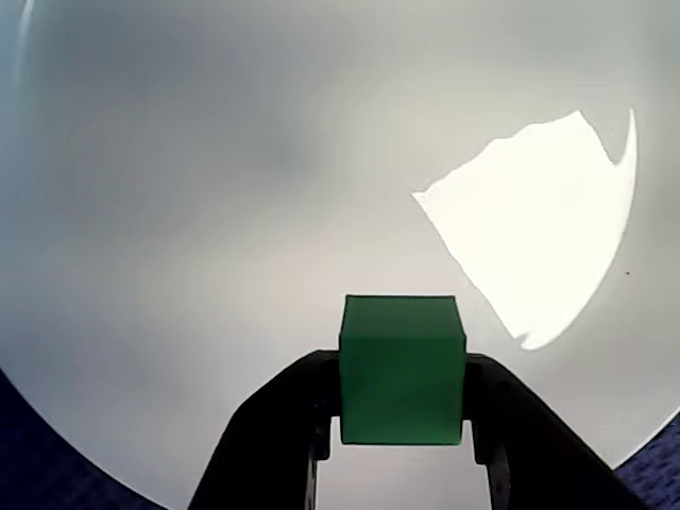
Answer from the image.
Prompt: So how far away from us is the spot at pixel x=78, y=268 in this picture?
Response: 182 mm.

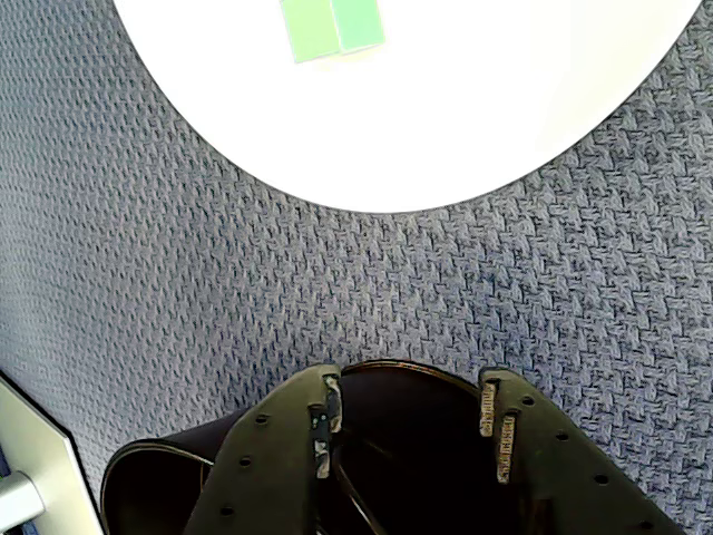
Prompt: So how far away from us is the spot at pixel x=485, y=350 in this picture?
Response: 201 mm.

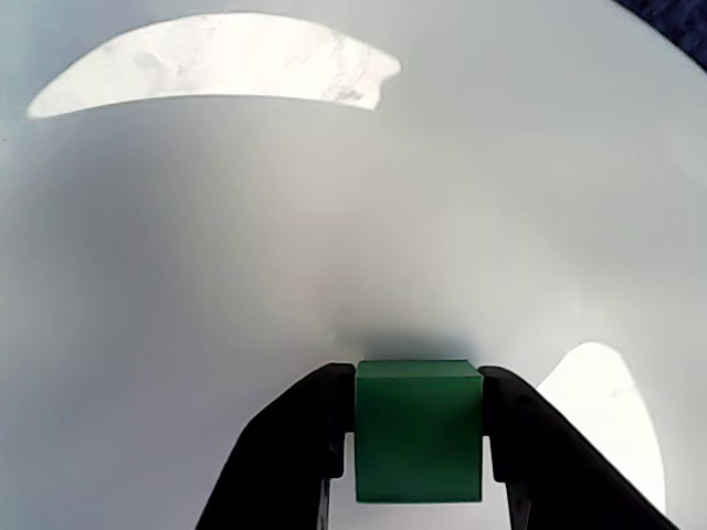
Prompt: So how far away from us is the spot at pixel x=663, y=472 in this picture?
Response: 130 mm.

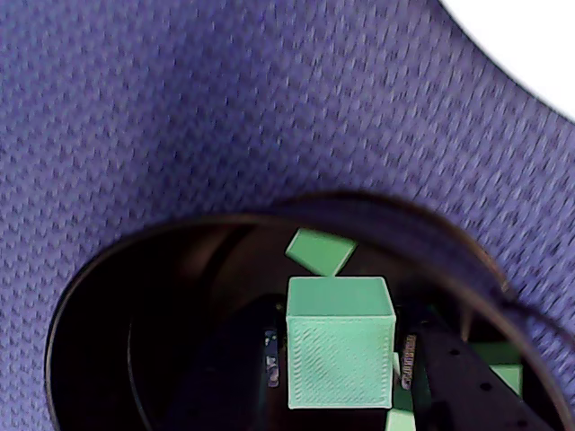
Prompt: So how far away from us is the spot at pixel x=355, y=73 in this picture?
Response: 199 mm.

